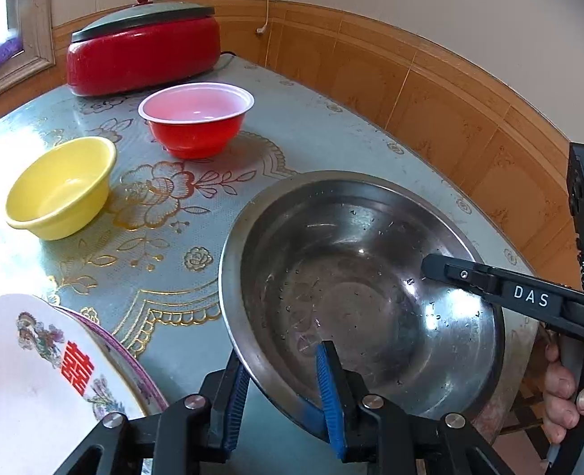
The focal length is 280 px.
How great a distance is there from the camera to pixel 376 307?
0.186 metres

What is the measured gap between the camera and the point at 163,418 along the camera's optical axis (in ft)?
0.193

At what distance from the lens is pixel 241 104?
0.275 m

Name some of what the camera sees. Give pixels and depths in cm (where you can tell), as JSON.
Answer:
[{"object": "large steel bowl", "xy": [353, 287], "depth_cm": 19.2}, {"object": "yellow bowl", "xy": [62, 188], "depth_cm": 20.3}, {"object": "red bowl", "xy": [196, 120]}, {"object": "red electric pot", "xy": [142, 58], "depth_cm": 34.3}]

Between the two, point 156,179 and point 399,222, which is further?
point 156,179

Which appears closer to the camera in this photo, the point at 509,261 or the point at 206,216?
the point at 206,216

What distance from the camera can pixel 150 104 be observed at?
0.239 metres

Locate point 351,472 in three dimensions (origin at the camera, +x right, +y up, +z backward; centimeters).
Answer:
(3.9, -14.4, -12.3)

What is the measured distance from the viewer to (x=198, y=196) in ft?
0.803

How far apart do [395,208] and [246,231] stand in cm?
11.5

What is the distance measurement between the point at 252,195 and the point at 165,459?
23.2cm

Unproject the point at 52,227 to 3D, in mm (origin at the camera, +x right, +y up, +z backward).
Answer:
(-188, 16, -158)

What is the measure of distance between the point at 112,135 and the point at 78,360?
318mm

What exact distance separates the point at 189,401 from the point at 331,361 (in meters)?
0.055

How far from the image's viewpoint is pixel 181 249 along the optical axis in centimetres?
20.5

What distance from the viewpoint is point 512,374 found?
18.2 cm

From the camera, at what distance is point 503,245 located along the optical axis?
0.305 metres

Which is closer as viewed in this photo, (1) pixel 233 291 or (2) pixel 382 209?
(1) pixel 233 291
